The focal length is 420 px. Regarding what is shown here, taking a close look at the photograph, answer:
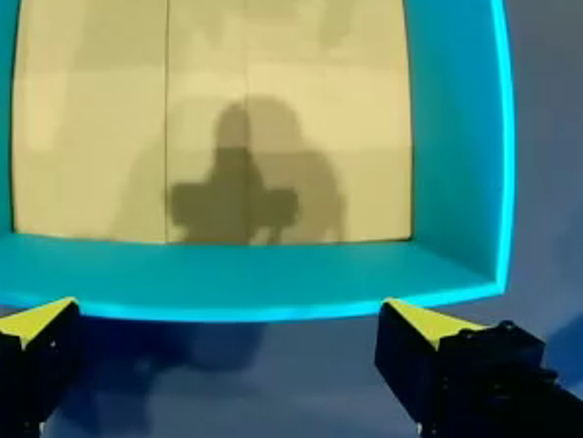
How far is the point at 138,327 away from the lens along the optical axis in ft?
1.146

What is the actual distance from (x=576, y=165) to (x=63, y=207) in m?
0.530

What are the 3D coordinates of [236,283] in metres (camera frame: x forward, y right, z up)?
(0.249, -0.032, -0.040)

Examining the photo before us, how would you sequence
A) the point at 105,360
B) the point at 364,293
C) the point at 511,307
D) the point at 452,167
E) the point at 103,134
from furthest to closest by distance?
the point at 511,307
the point at 105,360
the point at 103,134
the point at 452,167
the point at 364,293

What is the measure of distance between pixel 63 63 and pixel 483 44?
32.7 cm

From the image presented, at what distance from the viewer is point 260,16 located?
315mm

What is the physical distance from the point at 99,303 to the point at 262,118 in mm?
198

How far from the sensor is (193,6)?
306 mm

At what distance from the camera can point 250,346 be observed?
1.203ft

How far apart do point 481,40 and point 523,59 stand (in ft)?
0.621

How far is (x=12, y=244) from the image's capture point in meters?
0.279

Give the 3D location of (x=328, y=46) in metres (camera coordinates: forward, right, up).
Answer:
(0.328, 0.034, 0.144)

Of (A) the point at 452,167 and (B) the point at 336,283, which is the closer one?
(B) the point at 336,283

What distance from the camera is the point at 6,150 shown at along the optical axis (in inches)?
11.64

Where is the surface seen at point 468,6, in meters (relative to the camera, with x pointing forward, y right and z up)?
(0.233, 0.123, 0.133)

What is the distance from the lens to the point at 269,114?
1.084 feet

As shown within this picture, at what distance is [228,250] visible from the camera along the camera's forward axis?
0.327 meters

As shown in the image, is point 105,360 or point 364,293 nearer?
point 364,293

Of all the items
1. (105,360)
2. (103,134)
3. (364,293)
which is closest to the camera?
(364,293)

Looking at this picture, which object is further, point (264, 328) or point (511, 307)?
point (511, 307)

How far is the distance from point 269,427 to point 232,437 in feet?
0.128

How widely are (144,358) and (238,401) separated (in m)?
0.099

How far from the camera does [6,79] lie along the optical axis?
283mm
